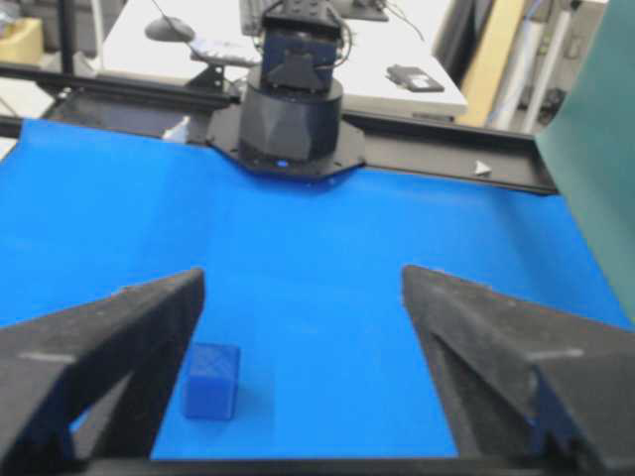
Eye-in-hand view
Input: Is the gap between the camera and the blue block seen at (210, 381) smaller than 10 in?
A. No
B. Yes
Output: A.
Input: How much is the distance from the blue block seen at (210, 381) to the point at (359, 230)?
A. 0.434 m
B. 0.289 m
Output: B.
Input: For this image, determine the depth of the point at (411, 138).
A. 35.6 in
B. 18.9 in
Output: A.
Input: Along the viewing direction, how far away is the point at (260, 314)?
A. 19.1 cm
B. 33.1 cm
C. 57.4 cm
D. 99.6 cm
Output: C.
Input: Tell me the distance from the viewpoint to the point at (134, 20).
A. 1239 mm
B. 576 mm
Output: A.
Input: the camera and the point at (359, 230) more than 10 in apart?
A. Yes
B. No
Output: A.
